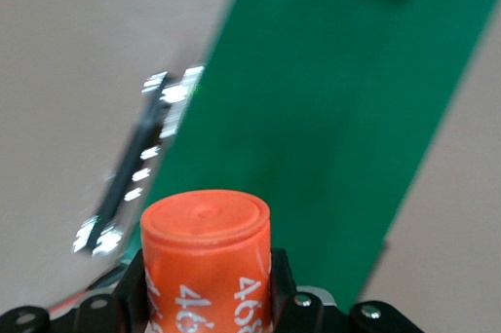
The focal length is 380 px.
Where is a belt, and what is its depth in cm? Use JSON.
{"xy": [330, 103], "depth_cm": 22.4}
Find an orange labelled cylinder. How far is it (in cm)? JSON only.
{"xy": [206, 262], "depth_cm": 11.5}
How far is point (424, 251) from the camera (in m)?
0.32
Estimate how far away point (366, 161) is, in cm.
22.9
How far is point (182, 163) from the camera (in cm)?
22.8
